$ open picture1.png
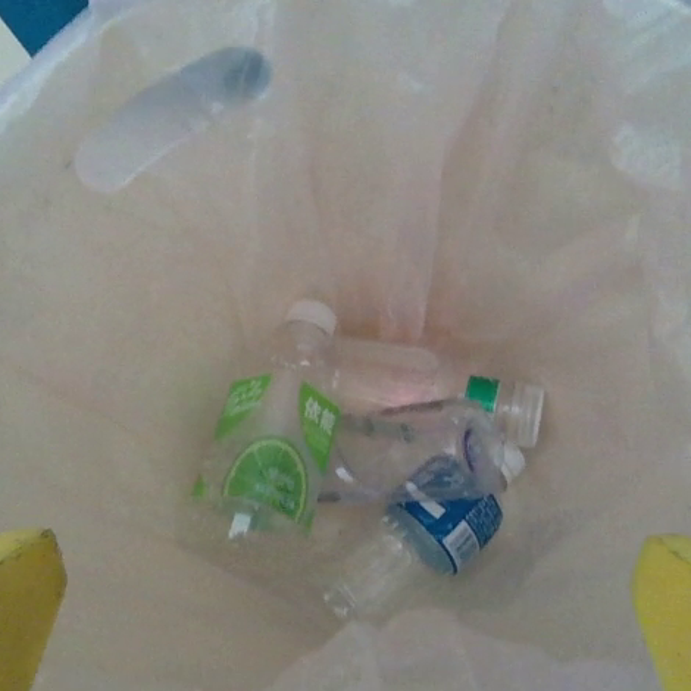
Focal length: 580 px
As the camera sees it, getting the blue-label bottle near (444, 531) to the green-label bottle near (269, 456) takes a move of 0.097 metres to the left, 0.051 metres up and 0.039 metres back.
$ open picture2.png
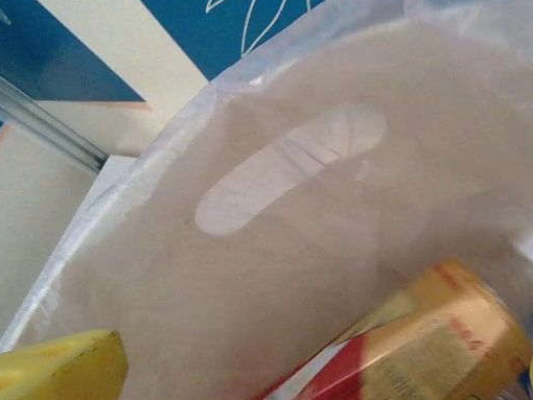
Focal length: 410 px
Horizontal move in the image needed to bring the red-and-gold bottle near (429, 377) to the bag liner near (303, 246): left.
